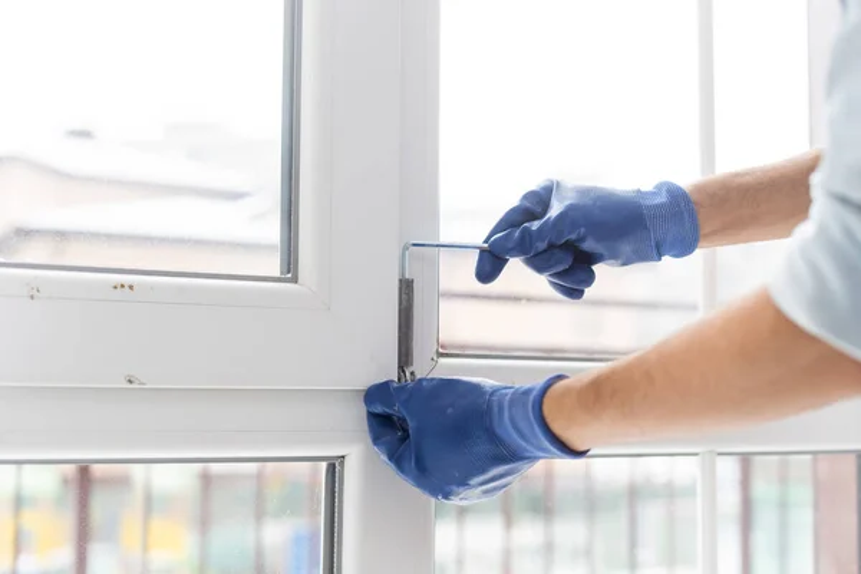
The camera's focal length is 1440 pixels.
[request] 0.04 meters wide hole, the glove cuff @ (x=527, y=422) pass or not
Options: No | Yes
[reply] No
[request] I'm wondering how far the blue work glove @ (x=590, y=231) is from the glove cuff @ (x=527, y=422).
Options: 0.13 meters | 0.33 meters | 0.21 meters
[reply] 0.21 meters
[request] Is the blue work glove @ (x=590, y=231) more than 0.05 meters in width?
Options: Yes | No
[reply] Yes
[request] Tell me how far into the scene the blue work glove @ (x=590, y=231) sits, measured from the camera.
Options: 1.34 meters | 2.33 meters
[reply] 1.34 meters
